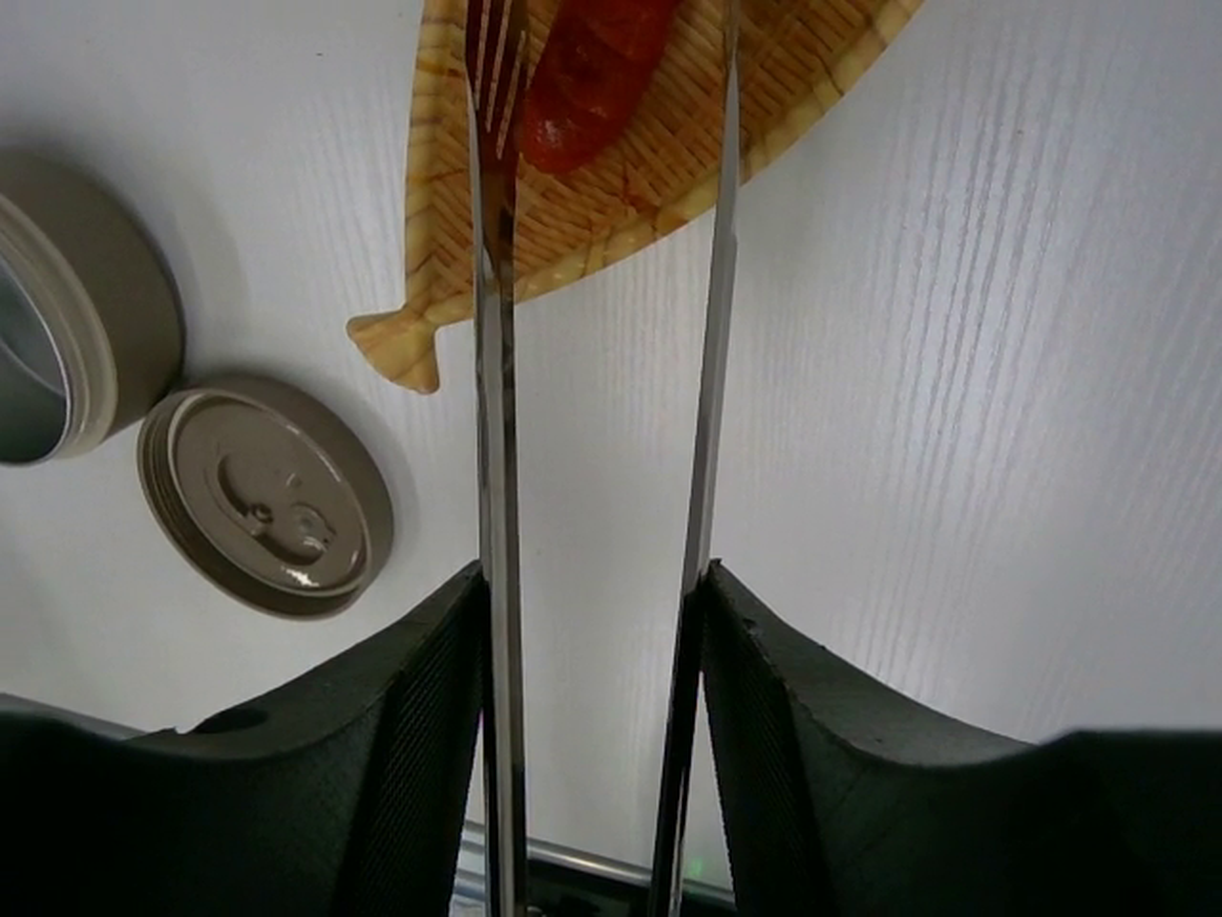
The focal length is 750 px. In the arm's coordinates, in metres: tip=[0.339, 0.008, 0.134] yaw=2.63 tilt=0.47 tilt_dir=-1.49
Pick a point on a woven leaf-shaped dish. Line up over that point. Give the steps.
Woven leaf-shaped dish: at (804, 48)
Where the gripper would land: (693, 366)
Offset right in the picture ≈ 0.026 m
Offset up in the picture ≈ 0.093 m
Picture right, in the arm's axes = (cos(yaw), sin(yaw)) = (cos(2.63), sin(2.63)) = (-0.872, 0.490)
Picture up, in the arm's axes = (-sin(yaw), cos(yaw)) = (-0.490, -0.872)
Move = offset right · picture right + offset up · picture up = 0.026 · (-0.872, 0.490) + 0.093 · (-0.490, -0.872) = (-0.068, -0.068) m
Target = tip + move = (0.339, 0.008) + (-0.068, -0.068) = (0.271, -0.060) m
Distance to move = √((-0.068)² + (-0.068)²) = 0.096 m
Lined up before the move (within 0.02 m)? 0.096 ≥ 0.02, so no
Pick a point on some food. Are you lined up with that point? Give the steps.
Food: at (604, 46)
Where the gripper would land: (693, 366)
Offset right in the picture ≈ -0.021 m
Offset up in the picture ≈ 0.093 m
Picture right, in the arm's axes = (cos(yaw), sin(yaw)) = (cos(2.63), sin(2.63)) = (-0.872, 0.490)
Picture up, in the arm's axes = (-sin(yaw), cos(yaw)) = (-0.490, -0.872)
Move = offset right · picture right + offset up · picture up = -0.021 · (-0.872, 0.490) + 0.093 · (-0.490, -0.872) = (-0.027, -0.091) m
Target = tip + move = (0.339, 0.008) + (-0.027, -0.091) = (0.312, -0.083) m
Distance to move = √((-0.027)² + (-0.091)²) = 0.095 m
Lined up (within 0.02 m)? 0.095 ≥ 0.02, so no
